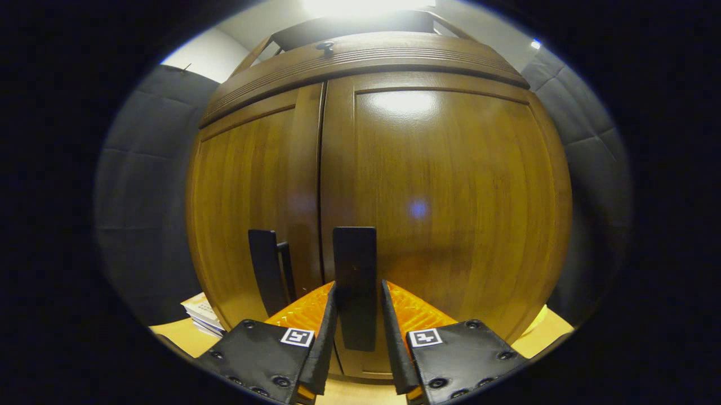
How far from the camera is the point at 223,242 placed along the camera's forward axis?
19.6 cm

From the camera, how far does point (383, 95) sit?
0.491 ft

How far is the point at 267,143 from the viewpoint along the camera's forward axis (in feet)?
0.587

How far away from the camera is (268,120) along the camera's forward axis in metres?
0.178

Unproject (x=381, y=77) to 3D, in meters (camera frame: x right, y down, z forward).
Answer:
(0.021, -0.162, 0.150)

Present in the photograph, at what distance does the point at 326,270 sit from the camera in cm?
16.4

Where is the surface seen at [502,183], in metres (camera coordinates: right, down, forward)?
(0.129, -0.024, 0.128)

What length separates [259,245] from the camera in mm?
139

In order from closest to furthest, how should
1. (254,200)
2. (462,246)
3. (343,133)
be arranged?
(462,246)
(343,133)
(254,200)

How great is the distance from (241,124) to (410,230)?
0.265 metres

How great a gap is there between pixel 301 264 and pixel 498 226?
0.196 meters

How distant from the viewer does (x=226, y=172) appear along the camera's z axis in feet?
0.635

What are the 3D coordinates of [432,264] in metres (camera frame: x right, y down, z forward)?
(0.062, 0.058, 0.144)

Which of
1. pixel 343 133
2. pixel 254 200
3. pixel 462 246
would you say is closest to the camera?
pixel 462 246

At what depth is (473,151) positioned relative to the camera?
0.134 meters

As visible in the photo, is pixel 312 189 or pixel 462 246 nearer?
pixel 462 246

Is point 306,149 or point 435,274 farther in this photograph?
point 306,149

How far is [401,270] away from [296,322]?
0.102 meters

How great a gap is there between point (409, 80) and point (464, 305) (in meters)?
0.273

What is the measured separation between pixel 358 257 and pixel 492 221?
0.122 metres

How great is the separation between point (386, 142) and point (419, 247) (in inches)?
4.30

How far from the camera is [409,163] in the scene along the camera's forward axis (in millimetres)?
148
